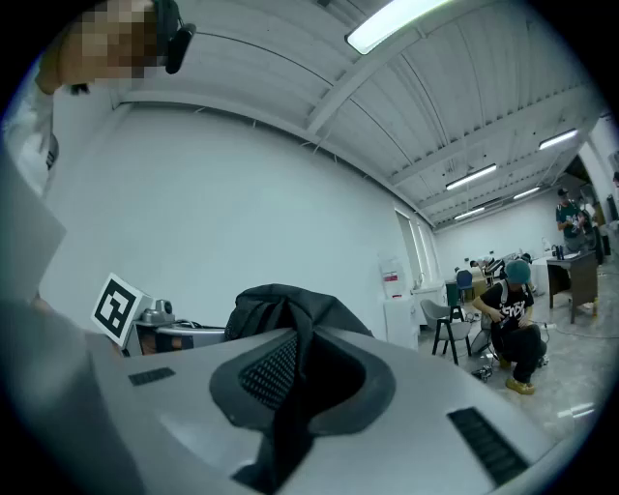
Query: What's the z-distance of the spot at (174,264) from the camera?
Result: Roughly 23.0 inches.
Query: From where the camera stands, is the spot at (425,250) or the spot at (242,213) closer?
Result: The spot at (242,213).
Query: How much is the distance from the spot at (195,263) to the spot at (439,241)?
Result: Roughly 272.0 inches.
Query: I want the one farther from the camera, the spot at (206,169) or the spot at (439,241).
Result: The spot at (439,241).
Query: The spot at (215,172) closer than the spot at (195,263)?
Result: Nope.
Query: how far the spot at (206,169) from the spot at (174,264)
Result: Roughly 25.8 inches.
Query: Please determine how far apart the spot at (242,213) and the spot at (215,172) are.
Result: Roughly 14.3 inches.
